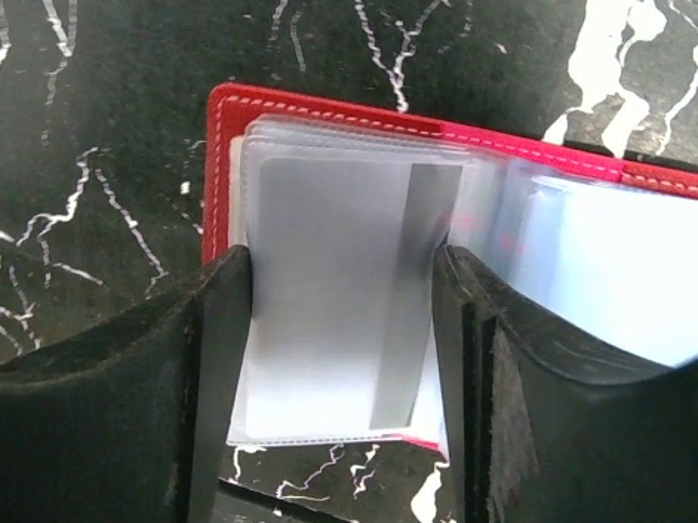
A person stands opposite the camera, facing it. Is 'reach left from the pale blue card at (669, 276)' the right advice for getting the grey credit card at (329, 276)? no
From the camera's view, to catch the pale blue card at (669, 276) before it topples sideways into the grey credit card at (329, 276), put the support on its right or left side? left
